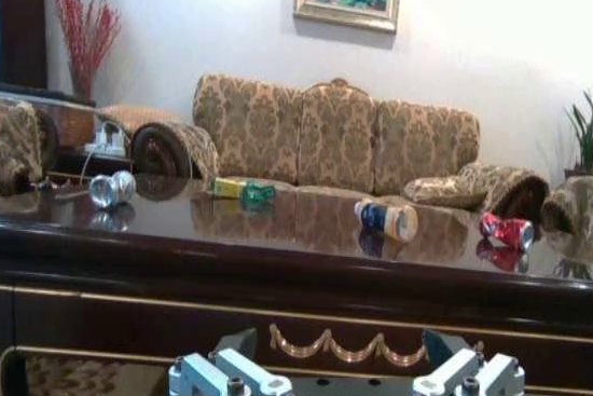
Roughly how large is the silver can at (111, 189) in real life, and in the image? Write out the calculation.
True span ≈ 10.5 cm
Endpoints: (90, 194), (135, 185)
Span in pixels = √((135 − 90)² + (194 − 185)²) = 46 px
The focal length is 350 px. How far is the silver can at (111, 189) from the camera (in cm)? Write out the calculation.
Depth = focal length × true span ÷ span in pixels = 350 × 10.5 ÷ 46 = 79.9 cm
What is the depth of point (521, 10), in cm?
275.9
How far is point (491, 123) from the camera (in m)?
2.851
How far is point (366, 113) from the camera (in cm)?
250.3
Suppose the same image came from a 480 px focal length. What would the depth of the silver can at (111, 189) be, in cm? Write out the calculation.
Depth = focal length × true span ÷ span in pixels = 480 × 10.5 ÷ 46 = 109.6 cm
